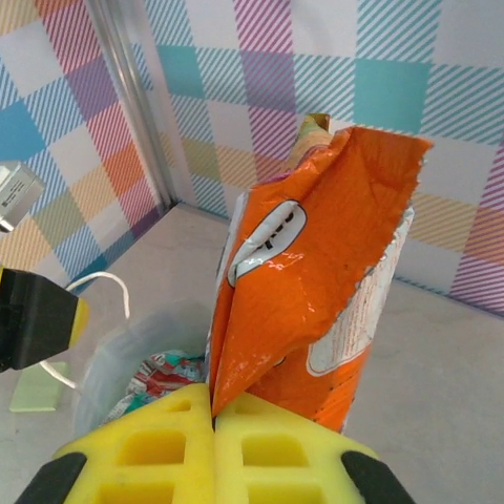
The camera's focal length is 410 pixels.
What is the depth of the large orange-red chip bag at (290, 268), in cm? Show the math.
Physical size ≈ 2.5 cm
Edges: (228, 250), (357, 288)
Apparent size = √((357 − 228)² + (288 − 250)²) = 134 px
Depth = focal length × physical size ÷ apparent size = 410 × 2.5 ÷ 134 = 7.6 cm
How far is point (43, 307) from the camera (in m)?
0.260
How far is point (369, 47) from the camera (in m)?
0.495
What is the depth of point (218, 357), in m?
0.080
